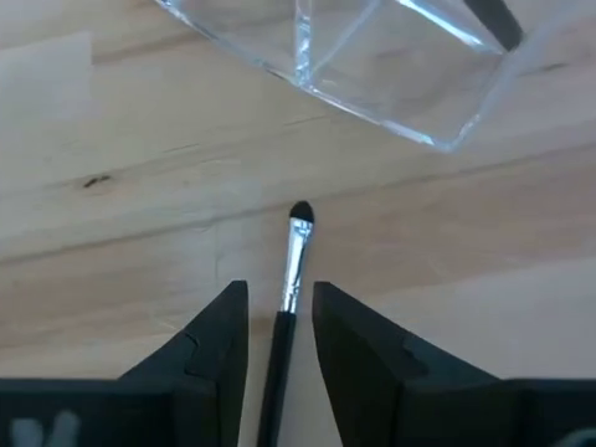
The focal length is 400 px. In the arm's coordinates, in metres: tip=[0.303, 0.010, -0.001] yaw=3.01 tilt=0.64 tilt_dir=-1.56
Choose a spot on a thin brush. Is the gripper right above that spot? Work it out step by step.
Thin brush: at (292, 268)
Going straight down, the gripper lands at: (281, 299)
Offset right in the image ~ 0.003 m
Offset up in the image ~ 0.009 m
Image right, in the arm's axes = (cos(yaw), sin(yaw)) = (cos(3.01), sin(3.01)) = (-0.991, 0.131)
Image up, in the arm's axes = (-sin(yaw), cos(yaw)) = (-0.131, -0.991)
Move = offset right * image right + offset up * image up = 0.003 * (-0.991, 0.131) + 0.009 * (-0.131, -0.991) = (-0.004, -0.009) m
Goal = tip + move = (0.303, 0.010) + (-0.004, -0.009) = (0.299, 0.001) m
Distance to move = sqrt((-0.004)**2 + (-0.009)**2) = 0.010 m
Lined up (within 0.02 m)? 0.010 < 0.02, so yes
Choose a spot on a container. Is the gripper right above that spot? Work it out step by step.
Container: at (389, 62)
Going straight down, the gripper lands at: (281, 299)
Offset right in the image ~ 0.039 m
Offset up in the image ~ 0.083 m
Image right, in the arm's axes = (cos(yaw), sin(yaw)) = (cos(3.01), sin(3.01)) = (-0.991, 0.131)
Image up, in the arm's axes = (-sin(yaw), cos(yaw)) = (-0.131, -0.991)
Move = offset right * image right + offset up * image up = 0.039 * (-0.991, 0.131) + 0.083 * (-0.131, -0.991) = (-0.050, -0.077) m
Goal = tip + move = (0.303, 0.010) + (-0.050, -0.077) = (0.253, -0.067) m
Distance to move = sqrt((-0.050)**2 + (-0.077)**2) = 0.092 m
Lined up (within 0.02 m)? 0.092 >= 0.02, so no
